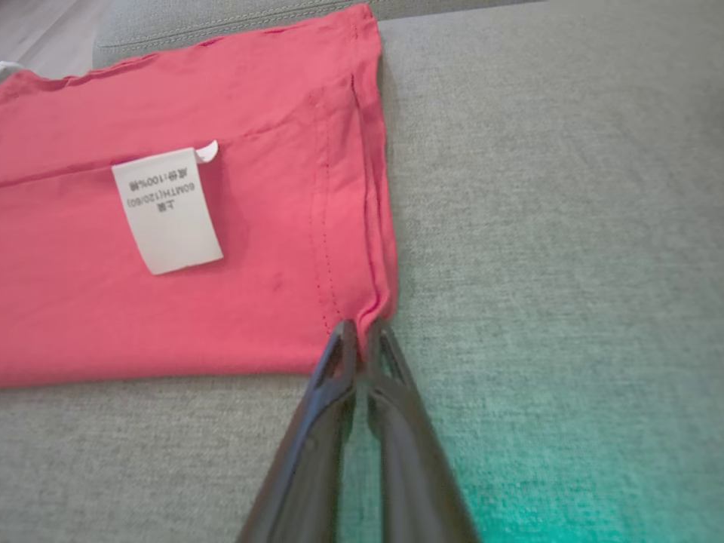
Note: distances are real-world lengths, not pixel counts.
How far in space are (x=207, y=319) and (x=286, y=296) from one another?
24mm

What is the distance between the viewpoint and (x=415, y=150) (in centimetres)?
14.2

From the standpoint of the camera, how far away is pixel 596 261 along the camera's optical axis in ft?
0.351

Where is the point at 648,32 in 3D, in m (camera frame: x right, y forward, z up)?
(0.141, 0.186, 0.118)

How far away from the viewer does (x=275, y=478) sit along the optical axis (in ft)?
0.196

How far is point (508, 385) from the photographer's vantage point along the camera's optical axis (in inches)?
3.54

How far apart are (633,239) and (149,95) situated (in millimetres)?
224

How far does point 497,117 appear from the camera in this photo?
5.89 inches

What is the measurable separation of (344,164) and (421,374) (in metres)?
0.076

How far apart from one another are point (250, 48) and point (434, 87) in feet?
0.367

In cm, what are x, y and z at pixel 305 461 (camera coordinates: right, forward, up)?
(-1.0, 6.2, -3.3)

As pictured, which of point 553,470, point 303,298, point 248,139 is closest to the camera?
point 553,470

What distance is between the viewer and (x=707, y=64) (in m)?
0.161

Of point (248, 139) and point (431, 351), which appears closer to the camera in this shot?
point (431, 351)

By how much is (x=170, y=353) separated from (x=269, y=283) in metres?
0.034

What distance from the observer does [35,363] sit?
0.342ft

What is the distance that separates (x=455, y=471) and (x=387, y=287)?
4.9 cm

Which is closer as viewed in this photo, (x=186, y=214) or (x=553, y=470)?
(x=553, y=470)

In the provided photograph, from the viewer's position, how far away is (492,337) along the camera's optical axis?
97 mm

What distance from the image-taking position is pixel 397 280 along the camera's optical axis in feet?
0.350

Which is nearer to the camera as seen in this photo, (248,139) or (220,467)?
(220,467)

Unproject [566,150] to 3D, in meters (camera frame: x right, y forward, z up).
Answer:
(0.072, 0.134, 0.043)

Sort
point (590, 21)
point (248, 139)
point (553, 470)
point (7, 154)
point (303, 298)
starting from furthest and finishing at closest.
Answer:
1. point (590, 21)
2. point (7, 154)
3. point (248, 139)
4. point (303, 298)
5. point (553, 470)
